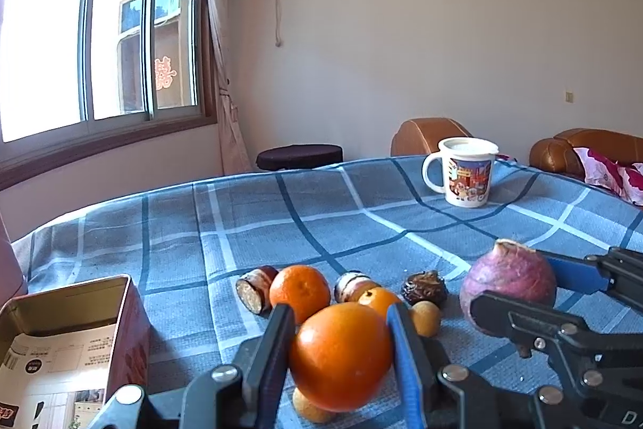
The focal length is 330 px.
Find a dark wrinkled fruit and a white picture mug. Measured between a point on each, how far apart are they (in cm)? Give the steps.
Dark wrinkled fruit: pixel (421, 286), depth ≈ 25.7 cm
White picture mug: pixel (465, 157), depth ≈ 45.6 cm
Difference in the image plane ≈ 19.8 cm
Depth difference = 45.6 − 25.7 = 19.9 cm
Total distance = √(difference in the image plane² + depth difference²) = √(19.8² + 19.9²) = 28.1 cm
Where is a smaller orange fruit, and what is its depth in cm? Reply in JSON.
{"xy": [377, 298], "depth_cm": 21.9}
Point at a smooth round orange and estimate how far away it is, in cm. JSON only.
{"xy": [341, 351], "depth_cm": 9.2}
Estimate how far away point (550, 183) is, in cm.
45.0
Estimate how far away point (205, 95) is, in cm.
210.8
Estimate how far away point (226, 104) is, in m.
2.232
